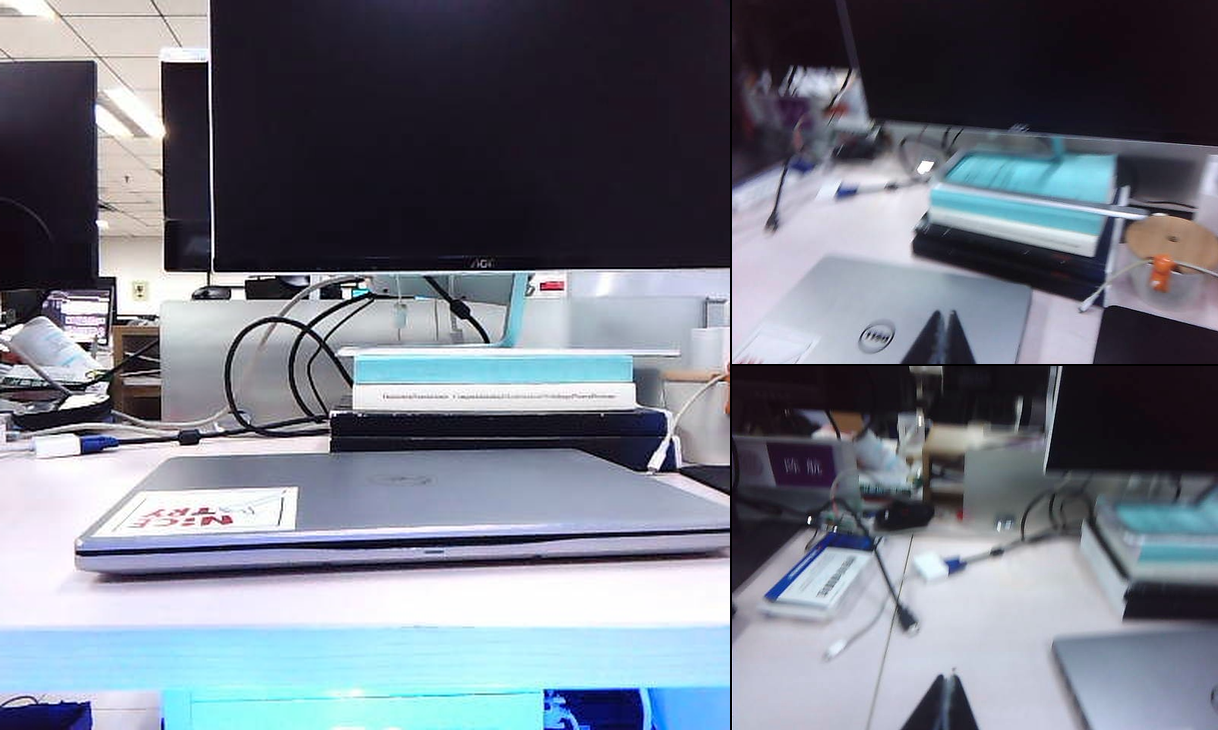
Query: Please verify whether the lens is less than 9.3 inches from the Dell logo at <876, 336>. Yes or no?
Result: No.
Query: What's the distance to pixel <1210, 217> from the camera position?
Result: 17 inches.
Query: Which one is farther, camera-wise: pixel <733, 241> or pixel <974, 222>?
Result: Pixel <733, 241>.
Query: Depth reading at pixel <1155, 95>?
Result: 15 inches.
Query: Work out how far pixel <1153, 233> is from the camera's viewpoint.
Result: 16 inches.
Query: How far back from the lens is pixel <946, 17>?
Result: 17 inches.
